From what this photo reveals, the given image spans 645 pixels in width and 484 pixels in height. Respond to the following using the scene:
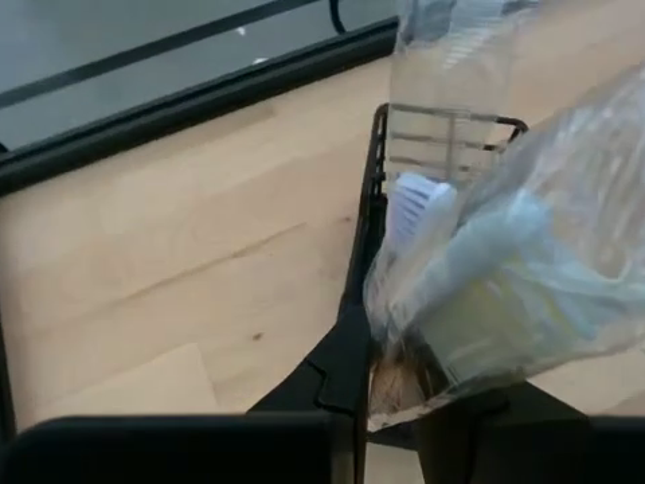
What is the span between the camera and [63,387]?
0.267m

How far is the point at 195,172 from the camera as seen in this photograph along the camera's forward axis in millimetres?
324

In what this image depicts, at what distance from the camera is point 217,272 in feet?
0.956

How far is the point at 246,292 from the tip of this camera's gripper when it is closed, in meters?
0.187

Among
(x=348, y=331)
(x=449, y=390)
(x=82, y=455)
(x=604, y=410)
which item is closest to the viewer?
(x=82, y=455)

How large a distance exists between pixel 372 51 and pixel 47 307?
0.301 m

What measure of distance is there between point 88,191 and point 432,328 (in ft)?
1.032

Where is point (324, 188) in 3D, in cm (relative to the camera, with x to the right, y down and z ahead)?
(0.2, -3.8, 31.2)

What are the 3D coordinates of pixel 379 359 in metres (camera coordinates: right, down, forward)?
(0.012, 0.024, 0.089)

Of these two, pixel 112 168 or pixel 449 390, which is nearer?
pixel 449 390

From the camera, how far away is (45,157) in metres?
0.320

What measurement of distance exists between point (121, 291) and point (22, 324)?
65 mm

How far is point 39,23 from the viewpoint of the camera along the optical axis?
1591mm

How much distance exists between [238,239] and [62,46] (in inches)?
64.79

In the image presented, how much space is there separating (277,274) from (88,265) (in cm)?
12.9

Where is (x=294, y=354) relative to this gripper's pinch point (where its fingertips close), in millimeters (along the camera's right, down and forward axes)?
(-32, 48, 158)

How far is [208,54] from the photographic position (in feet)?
4.823

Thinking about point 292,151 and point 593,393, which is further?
point 292,151

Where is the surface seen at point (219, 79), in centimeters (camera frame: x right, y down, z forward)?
(-7.8, -12.3, 33.5)

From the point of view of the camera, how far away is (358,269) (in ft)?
0.718

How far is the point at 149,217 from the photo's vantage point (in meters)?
0.311

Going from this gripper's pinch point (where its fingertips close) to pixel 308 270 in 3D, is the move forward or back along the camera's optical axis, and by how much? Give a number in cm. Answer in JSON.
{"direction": "forward", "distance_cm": 17.9}

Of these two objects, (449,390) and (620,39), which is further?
(620,39)

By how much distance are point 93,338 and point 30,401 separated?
0.048 metres

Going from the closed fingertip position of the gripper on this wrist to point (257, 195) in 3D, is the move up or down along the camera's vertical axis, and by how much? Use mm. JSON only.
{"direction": "up", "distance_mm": 53}

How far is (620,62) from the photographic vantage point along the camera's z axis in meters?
0.342

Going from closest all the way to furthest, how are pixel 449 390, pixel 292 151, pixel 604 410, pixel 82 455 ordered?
1. pixel 82 455
2. pixel 449 390
3. pixel 604 410
4. pixel 292 151
